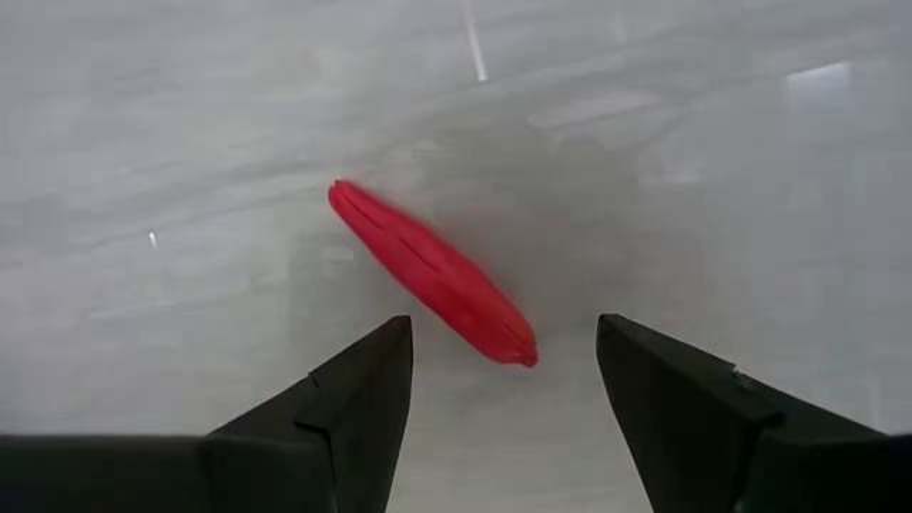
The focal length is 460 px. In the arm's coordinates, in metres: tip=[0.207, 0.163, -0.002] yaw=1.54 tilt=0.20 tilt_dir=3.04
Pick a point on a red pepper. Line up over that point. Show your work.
Red pepper: pixel (426, 271)
Where the gripper would land: (502, 342)
Offset right in the picture ≈ -0.018 m
Offset up in the picture ≈ 0.017 m
Picture right, in the arm's axes = (cos(yaw), sin(yaw)) = (cos(1.54), sin(1.54)) = (0.031, 1.000)
Picture up, in the arm's axes = (-sin(yaw), cos(yaw)) = (-1.000, 0.031)
Move = offset right × picture right + offset up × picture up = -0.018 × (0.031, 1.000) + 0.017 × (-1.000, 0.031) = (-0.018, -0.017) m
Goal = tip + move = (0.207, 0.163) + (-0.018, -0.017) = (0.189, 0.146) m
Distance to move = √((-0.018)² + (-0.017)²) = 0.025 m
Lined up before the move (within 0.02 m)? 0.025 ≥ 0.02, so no
